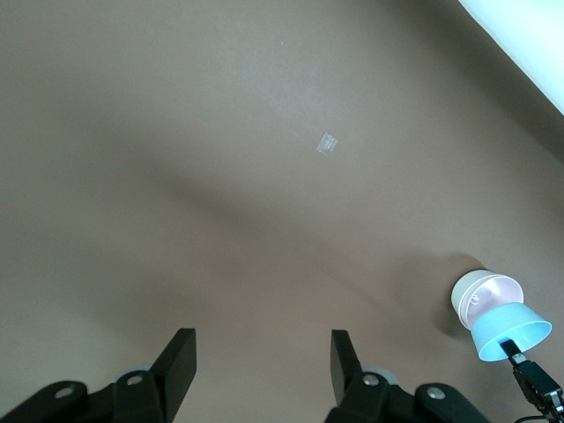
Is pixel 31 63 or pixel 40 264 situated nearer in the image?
pixel 31 63

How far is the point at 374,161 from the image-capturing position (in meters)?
0.555

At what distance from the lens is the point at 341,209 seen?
57.2 centimetres

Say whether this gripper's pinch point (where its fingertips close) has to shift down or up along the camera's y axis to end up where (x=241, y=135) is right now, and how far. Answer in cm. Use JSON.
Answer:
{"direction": "up", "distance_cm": 18.4}

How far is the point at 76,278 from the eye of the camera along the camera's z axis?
554 mm

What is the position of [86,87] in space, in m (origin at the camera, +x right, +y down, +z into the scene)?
(-0.280, -0.181, 0.479)

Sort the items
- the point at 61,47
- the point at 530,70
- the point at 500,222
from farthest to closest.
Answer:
the point at 500,222
the point at 530,70
the point at 61,47

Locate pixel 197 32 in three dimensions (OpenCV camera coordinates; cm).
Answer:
(-12.2, -25.6, 47.5)

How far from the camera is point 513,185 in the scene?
59.4 centimetres

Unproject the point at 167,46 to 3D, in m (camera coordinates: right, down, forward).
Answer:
(-0.164, -0.237, 0.475)

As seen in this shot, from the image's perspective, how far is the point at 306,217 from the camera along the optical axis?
56.8cm

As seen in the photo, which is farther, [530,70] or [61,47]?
[530,70]

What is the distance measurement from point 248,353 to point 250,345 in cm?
1.8

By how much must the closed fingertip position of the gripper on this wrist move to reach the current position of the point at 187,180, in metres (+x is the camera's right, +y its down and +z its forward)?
(-0.141, -0.117, 0.366)

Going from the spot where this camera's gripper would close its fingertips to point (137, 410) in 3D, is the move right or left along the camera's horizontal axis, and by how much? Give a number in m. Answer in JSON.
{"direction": "left", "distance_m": 0.030}

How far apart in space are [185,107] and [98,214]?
0.215 m

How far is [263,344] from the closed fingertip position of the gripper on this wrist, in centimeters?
49.6

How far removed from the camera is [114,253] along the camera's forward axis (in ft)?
1.802

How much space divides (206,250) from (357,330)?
1.044ft

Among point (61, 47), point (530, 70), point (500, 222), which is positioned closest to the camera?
point (61, 47)

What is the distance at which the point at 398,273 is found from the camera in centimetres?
61.8

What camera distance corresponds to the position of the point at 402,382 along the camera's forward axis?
2.258 ft

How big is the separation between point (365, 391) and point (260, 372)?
0.594 meters

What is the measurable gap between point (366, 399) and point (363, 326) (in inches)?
22.62

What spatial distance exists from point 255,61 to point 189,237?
0.951 ft

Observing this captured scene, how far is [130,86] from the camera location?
1.590ft

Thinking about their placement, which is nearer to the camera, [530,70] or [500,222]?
[530,70]
